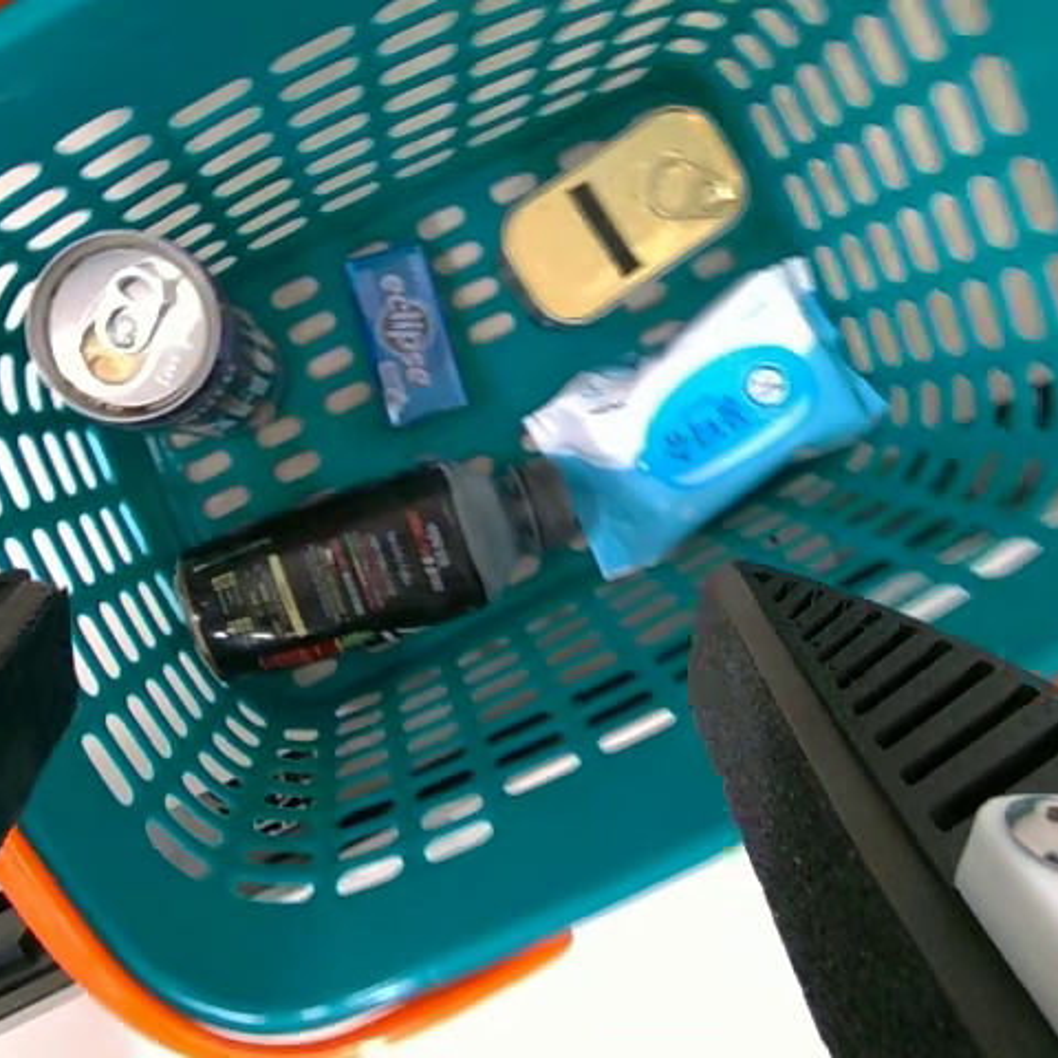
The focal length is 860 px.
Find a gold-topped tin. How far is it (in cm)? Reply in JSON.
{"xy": [629, 214], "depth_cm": 34.8}
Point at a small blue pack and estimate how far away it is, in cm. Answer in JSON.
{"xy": [402, 331], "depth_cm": 37.0}
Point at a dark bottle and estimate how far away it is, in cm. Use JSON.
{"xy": [342, 578], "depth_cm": 33.6}
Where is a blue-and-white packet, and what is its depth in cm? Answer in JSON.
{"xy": [717, 422], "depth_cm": 35.3}
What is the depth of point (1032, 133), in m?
0.267
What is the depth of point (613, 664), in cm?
31.6
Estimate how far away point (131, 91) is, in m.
0.227
